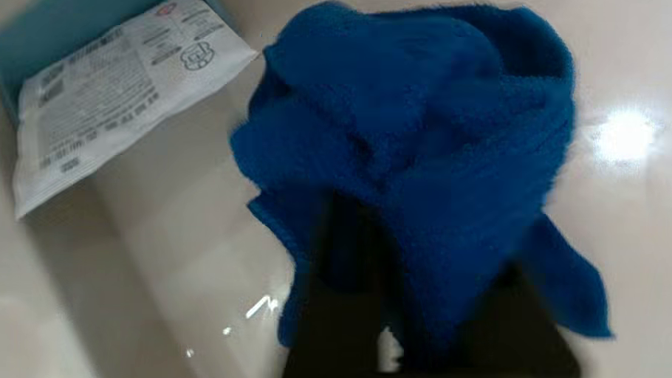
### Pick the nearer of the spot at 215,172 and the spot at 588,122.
The spot at 588,122

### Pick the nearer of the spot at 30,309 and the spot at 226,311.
The spot at 30,309

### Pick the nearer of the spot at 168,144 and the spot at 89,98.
The spot at 89,98

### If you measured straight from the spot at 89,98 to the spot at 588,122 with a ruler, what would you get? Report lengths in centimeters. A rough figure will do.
23 cm

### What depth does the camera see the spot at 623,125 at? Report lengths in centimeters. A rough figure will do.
21 cm

